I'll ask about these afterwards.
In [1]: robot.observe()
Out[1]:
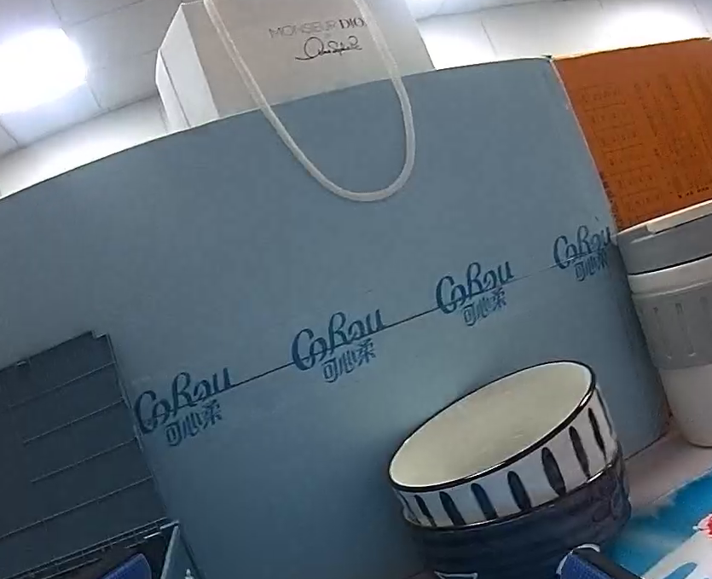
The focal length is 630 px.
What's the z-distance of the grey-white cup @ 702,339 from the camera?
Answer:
approx. 13.0 inches
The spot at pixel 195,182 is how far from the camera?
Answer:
approx. 12.6 inches
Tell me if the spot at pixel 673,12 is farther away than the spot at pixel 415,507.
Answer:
yes
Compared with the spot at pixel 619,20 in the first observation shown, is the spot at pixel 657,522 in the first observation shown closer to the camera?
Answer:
yes
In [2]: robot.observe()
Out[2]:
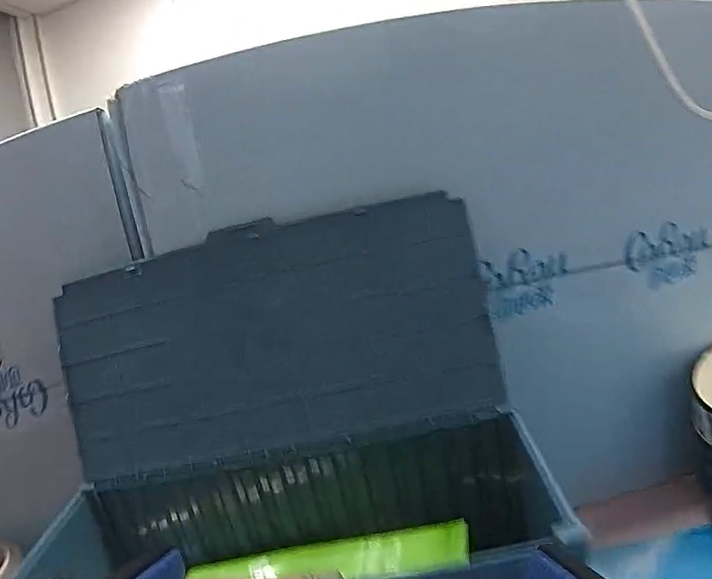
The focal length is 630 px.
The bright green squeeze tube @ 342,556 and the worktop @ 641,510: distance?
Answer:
approx. 7.0 inches
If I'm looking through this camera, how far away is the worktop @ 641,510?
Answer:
approx. 12.3 inches
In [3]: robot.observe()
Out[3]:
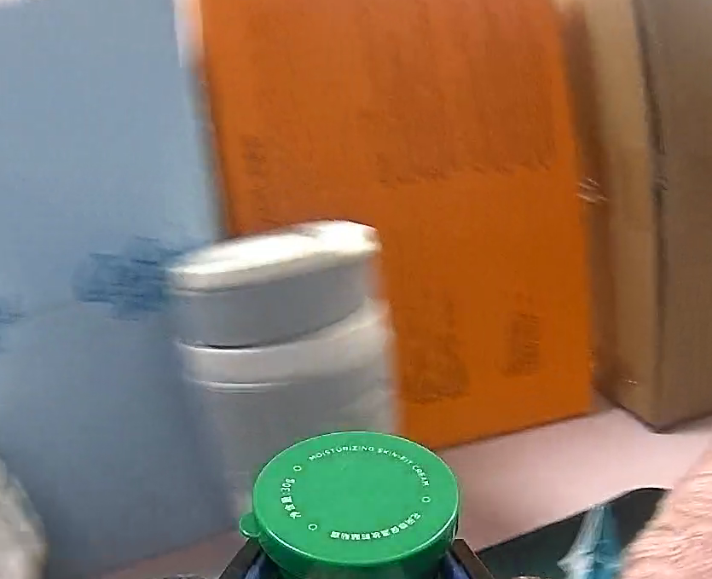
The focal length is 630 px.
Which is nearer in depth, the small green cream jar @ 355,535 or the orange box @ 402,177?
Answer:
the small green cream jar
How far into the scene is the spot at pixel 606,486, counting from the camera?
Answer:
approx. 11.7 inches
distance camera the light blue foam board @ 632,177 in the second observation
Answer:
approx. 11.8 inches
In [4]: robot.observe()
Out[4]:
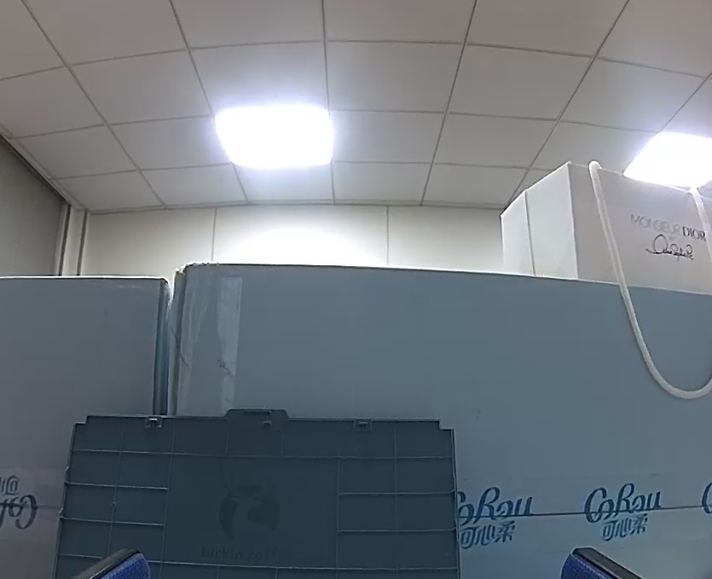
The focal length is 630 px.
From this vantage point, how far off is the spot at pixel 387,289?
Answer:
approx. 13.8 inches
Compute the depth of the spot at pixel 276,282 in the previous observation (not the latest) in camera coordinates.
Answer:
approx. 8.6 inches
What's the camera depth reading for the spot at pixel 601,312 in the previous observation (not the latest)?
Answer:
approx. 14.3 inches
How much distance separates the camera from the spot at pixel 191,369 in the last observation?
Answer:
approx. 12.9 inches
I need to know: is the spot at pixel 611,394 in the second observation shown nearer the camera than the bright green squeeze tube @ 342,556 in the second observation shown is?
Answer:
no
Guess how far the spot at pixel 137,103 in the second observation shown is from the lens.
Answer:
approx. 11.0 inches
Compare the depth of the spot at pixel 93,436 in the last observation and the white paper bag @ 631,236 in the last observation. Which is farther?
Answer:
the white paper bag @ 631,236 in the last observation
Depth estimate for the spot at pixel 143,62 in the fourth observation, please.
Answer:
approx. 104.6 inches
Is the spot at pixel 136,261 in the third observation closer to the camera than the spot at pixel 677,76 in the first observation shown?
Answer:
yes
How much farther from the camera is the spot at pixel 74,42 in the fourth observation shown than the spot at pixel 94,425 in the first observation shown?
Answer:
85.8 inches
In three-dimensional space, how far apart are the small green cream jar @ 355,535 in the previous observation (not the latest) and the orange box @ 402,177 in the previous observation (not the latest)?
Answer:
approx. 9.7 inches
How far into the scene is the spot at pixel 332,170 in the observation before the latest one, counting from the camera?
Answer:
approx. 12.6 inches
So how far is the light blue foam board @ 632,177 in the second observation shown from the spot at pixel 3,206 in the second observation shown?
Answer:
approx. 12.8 inches
